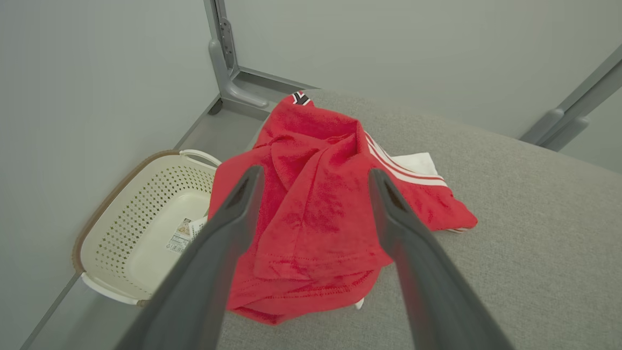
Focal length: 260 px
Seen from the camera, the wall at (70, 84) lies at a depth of 0.383 meters.
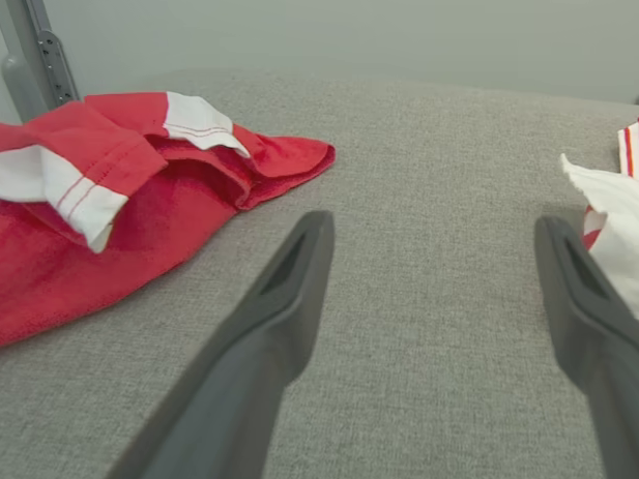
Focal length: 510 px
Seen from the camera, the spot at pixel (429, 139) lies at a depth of 0.334 meters.
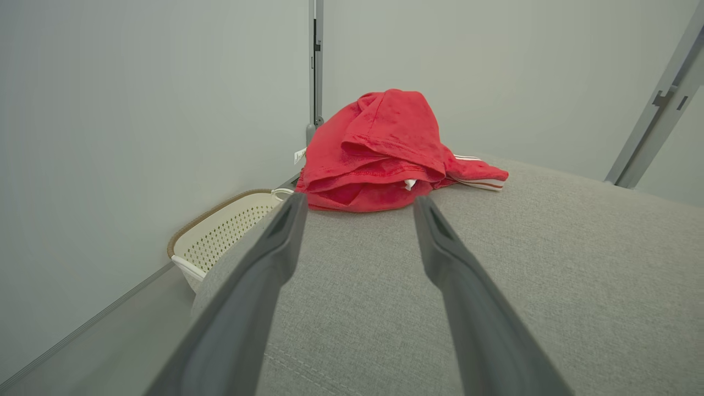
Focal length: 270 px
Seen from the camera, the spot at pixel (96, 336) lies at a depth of 0.483 meters.
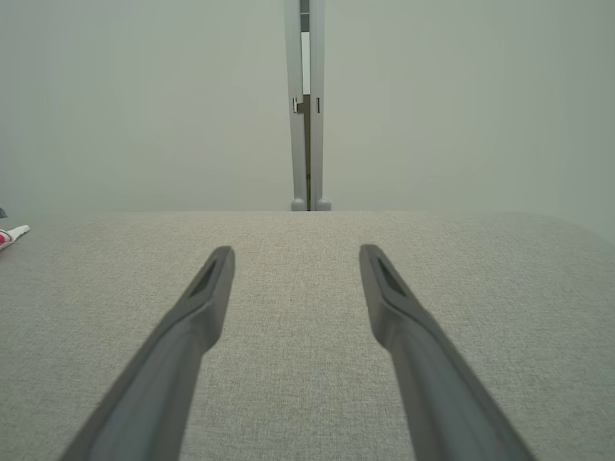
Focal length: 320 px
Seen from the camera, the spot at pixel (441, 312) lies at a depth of 0.295 meters.
